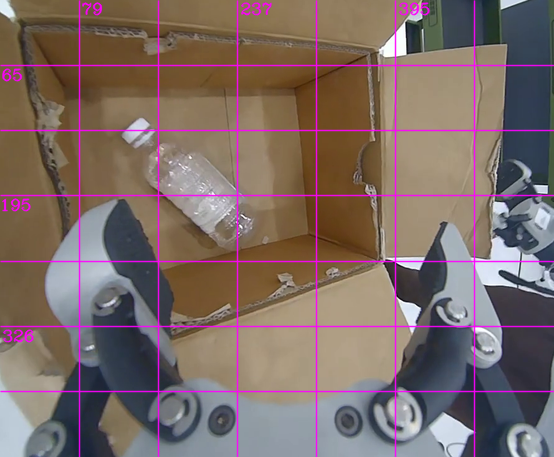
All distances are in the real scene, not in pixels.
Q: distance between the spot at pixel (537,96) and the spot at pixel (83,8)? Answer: 53.4 inches
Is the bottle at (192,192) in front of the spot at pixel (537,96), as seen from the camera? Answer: yep
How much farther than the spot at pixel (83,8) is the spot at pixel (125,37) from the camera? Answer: 1.0 inches
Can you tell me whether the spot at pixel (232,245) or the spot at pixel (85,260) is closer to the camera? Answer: the spot at pixel (85,260)
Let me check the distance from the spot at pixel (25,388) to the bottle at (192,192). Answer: 10.4 inches
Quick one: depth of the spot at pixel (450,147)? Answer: 12.1 inches
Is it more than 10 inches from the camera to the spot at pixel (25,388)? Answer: nope
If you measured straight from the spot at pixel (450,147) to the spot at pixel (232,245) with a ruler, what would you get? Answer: 11.6 inches
